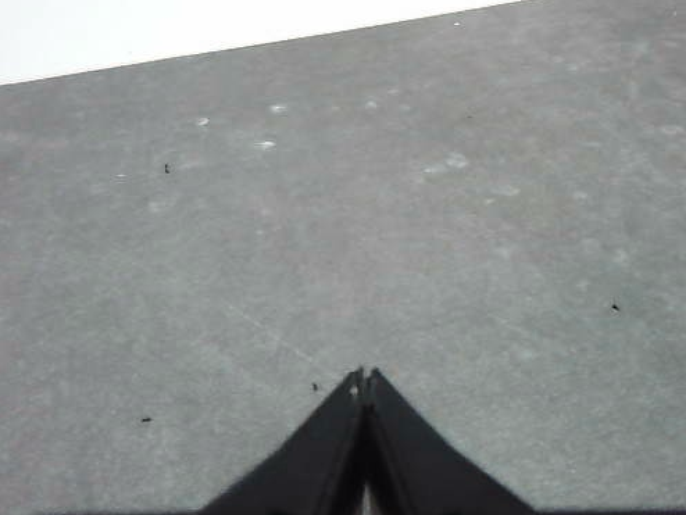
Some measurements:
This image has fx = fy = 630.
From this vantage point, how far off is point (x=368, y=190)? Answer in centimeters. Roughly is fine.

41

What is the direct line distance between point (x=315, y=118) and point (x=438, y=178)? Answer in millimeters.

146

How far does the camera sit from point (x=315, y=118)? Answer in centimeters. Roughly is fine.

51

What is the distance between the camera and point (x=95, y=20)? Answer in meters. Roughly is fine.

0.64

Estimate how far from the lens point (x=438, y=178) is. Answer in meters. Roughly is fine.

0.41

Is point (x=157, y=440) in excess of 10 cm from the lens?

yes

